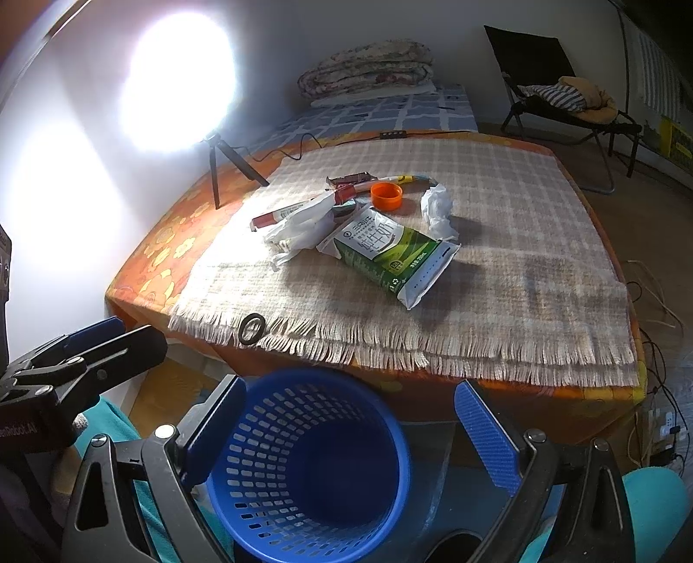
camera depth of pixel [299, 86]:
1.100 meters
pixel [487, 354] depth beyond pixel [179, 492]:
0.179 meters
camera range to pixel [185, 311]:
0.364 meters
pixel [194, 377] observed depth:
0.680 meters
